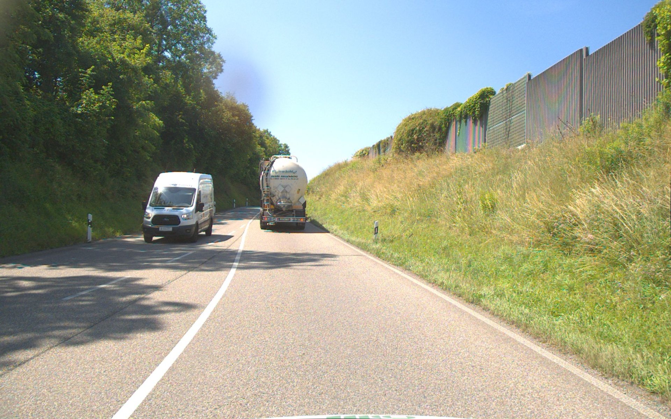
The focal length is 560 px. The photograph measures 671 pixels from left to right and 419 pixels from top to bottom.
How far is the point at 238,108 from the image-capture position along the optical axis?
71158mm

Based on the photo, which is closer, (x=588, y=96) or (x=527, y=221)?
(x=527, y=221)

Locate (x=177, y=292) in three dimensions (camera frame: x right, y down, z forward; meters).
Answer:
(-2.97, 1.49, 10.25)

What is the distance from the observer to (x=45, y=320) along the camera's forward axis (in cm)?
802

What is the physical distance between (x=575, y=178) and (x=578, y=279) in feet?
17.9

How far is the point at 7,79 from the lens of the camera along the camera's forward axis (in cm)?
1976

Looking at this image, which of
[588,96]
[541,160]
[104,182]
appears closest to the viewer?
[541,160]

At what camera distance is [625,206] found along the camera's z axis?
31.7 feet

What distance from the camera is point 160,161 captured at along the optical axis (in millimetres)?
50839

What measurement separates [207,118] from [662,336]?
52179mm

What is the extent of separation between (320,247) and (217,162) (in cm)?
4683

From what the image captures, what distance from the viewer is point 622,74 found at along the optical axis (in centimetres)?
1939

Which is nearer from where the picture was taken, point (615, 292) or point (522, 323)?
point (522, 323)

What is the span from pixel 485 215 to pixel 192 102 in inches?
1765

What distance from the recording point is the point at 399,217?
87.4 ft

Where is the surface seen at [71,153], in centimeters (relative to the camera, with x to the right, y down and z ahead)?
(-1298, -243, 2718)

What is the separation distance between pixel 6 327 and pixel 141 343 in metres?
2.22

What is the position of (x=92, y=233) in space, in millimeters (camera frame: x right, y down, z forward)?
(-9282, 986, 21067)

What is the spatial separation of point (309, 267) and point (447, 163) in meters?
16.9

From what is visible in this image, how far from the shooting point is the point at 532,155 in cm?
2064

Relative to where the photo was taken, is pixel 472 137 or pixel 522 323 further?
pixel 472 137

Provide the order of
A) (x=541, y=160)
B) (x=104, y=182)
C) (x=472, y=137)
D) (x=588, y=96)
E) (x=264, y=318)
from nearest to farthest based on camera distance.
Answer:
(x=264, y=318), (x=541, y=160), (x=588, y=96), (x=104, y=182), (x=472, y=137)

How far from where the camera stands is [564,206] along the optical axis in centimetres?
1181
